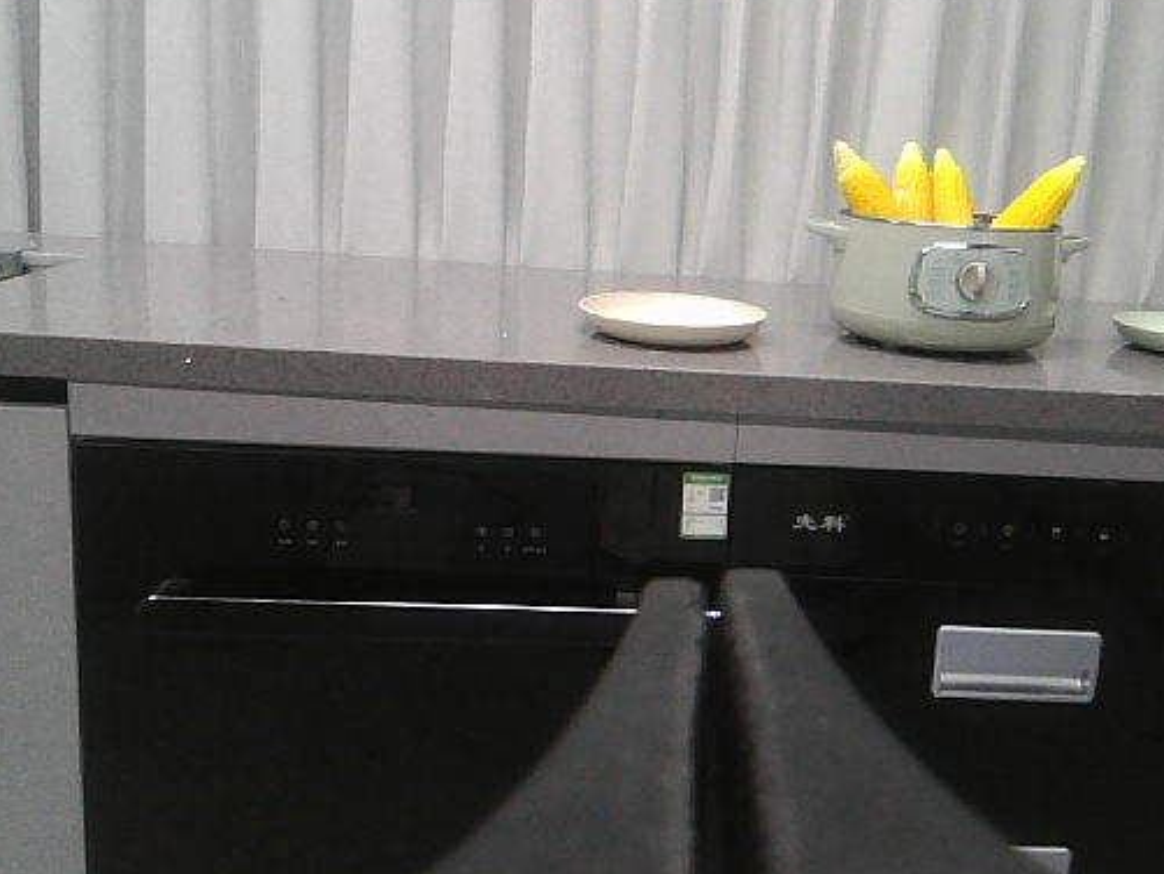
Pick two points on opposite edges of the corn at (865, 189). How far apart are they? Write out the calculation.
Physical size ≈ 8.3 cm
Opposite edges: (845, 143), (877, 215)
Size in the image = √((877 - 845)² + (215 - 143)²) = 79 px
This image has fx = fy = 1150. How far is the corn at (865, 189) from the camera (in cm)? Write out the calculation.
Depth = focal length × physical size / size in the image = 1150 × 8.3 / 79 = 120.8 cm
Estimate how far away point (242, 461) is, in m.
1.01
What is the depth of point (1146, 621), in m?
1.12
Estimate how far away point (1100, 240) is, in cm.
167.0
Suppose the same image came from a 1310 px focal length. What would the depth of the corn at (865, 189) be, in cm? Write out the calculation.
Depth = focal length × physical size / size in the image = 1310 × 8.3 / 79 = 137.6 cm
